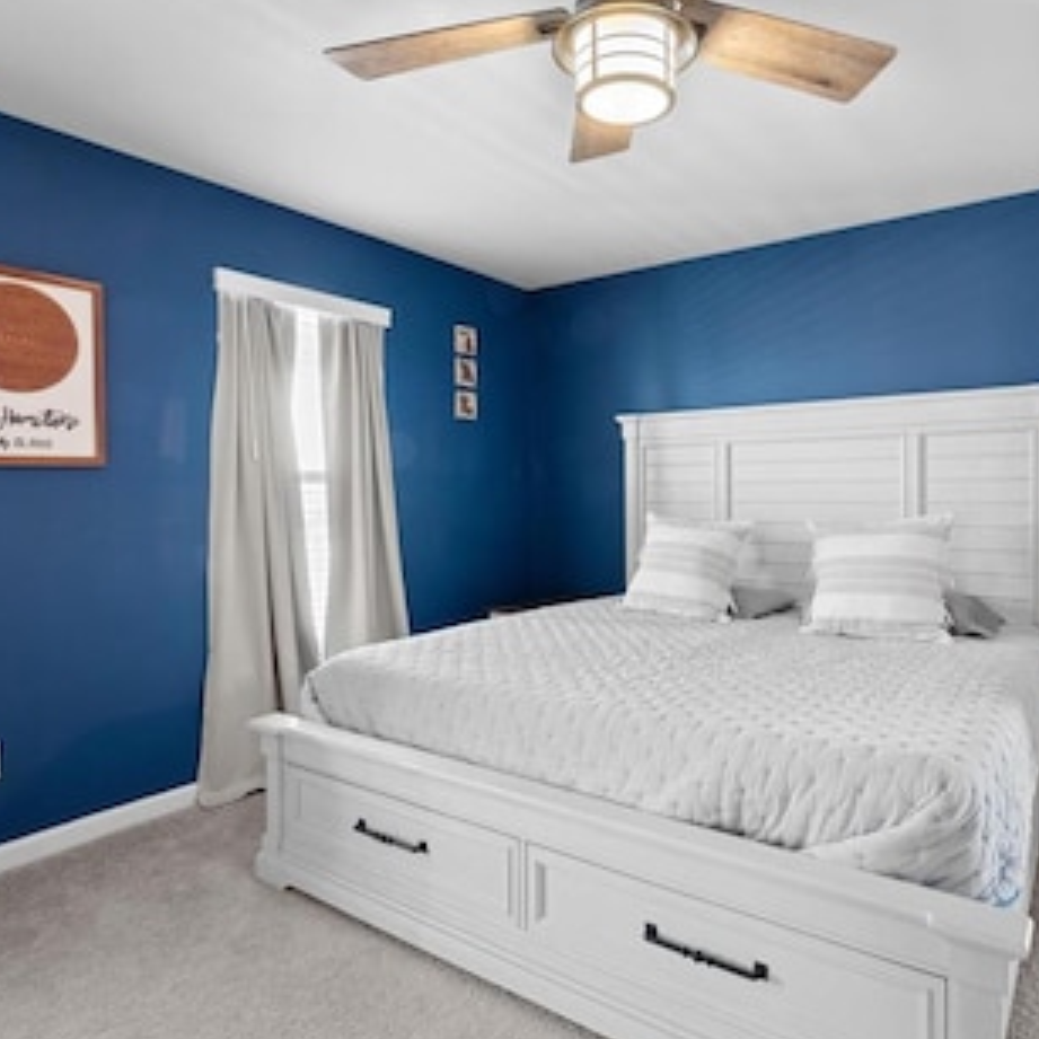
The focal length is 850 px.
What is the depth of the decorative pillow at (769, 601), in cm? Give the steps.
Edge pixels: (731, 603), (799, 603)
Real span ≈ 29.4 cm
Apparent span = 799 − 731 = 68 px
Depth = focal length × real span / apparent span = 850 × 29.4 / 68 = 367.5 cm
